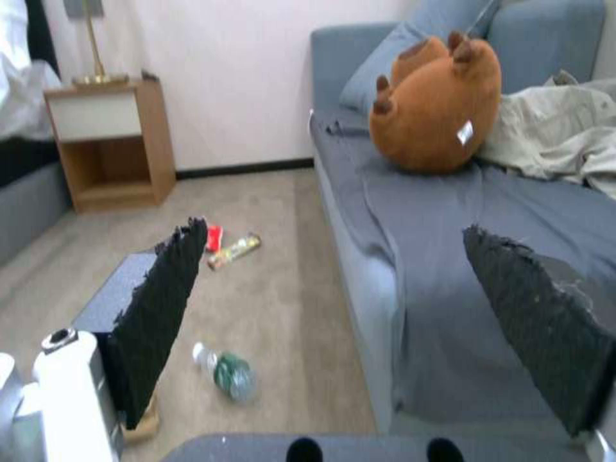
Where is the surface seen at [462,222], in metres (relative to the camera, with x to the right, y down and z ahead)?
(0.254, -0.011, 0.521)

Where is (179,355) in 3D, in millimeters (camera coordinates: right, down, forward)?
(-332, 239, 801)

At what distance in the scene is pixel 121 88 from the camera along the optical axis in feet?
4.56

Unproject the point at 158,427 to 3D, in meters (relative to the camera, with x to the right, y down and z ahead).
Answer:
(-0.314, 0.307, 0.649)

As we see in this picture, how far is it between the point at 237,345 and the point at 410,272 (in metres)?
0.54

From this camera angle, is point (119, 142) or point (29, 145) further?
point (119, 142)

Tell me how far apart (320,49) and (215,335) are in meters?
1.23

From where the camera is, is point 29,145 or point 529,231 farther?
point 29,145

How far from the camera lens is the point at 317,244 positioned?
122.0 cm

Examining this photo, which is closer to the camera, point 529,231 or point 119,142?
point 529,231

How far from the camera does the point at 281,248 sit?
1203 millimetres

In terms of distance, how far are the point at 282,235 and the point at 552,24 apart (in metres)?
1.03

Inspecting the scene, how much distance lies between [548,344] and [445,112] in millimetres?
632

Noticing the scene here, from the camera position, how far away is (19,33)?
1412 mm

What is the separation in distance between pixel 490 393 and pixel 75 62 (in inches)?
82.08

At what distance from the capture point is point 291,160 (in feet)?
6.26

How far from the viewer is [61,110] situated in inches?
54.73

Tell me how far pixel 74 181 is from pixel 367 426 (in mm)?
1618

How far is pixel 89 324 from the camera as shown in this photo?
7.0 cm

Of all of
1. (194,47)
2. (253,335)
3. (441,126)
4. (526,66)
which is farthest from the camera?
(194,47)

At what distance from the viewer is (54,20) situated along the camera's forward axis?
157.3 centimetres

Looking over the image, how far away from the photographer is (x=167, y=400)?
0.70 metres

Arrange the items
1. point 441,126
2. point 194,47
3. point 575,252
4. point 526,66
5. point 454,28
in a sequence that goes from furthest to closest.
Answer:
point 194,47
point 454,28
point 526,66
point 441,126
point 575,252
